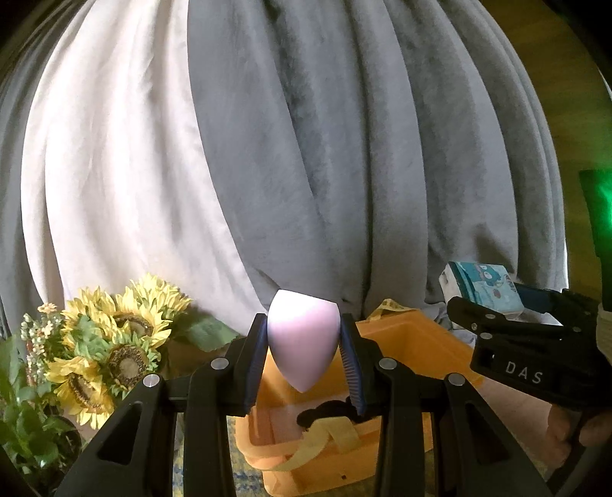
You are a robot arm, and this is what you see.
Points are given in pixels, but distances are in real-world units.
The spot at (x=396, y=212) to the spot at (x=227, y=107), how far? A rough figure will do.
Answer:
12 inches
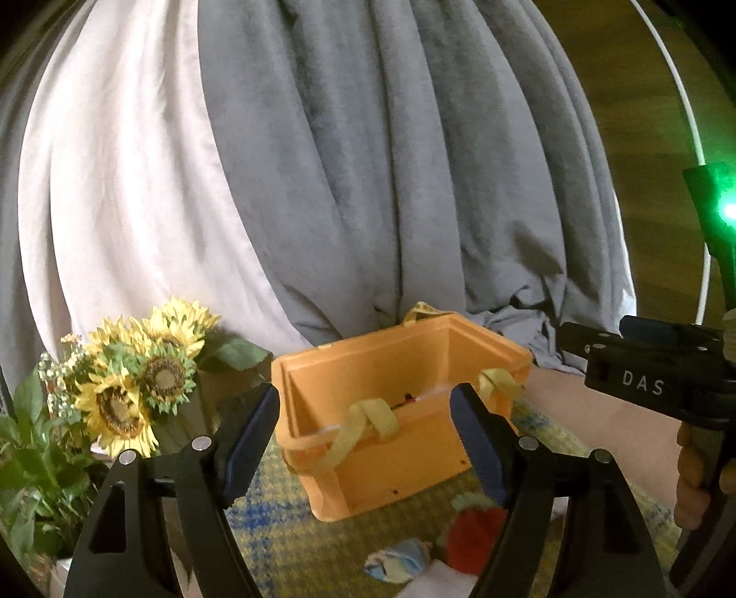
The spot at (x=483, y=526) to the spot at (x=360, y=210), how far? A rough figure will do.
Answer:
16 inches
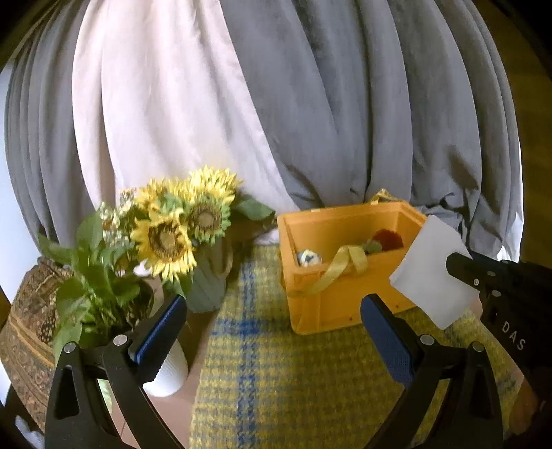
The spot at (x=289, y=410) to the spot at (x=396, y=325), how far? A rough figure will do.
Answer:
9 inches
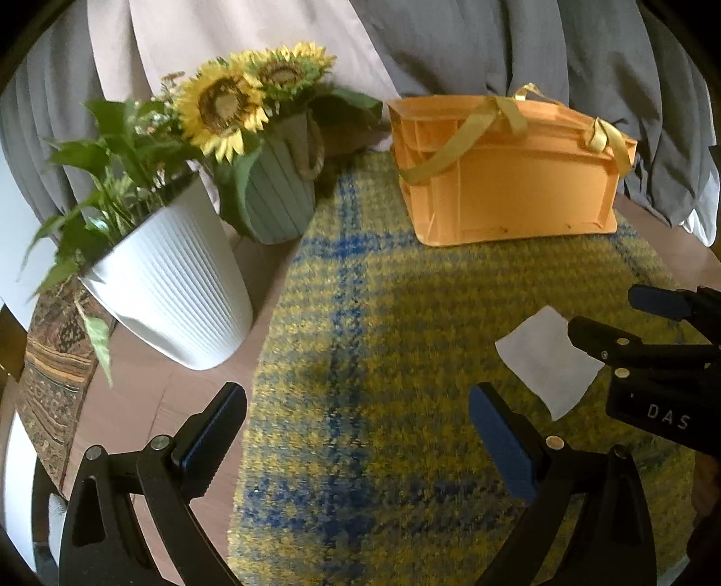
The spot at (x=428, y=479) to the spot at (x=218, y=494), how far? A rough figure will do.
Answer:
6 inches
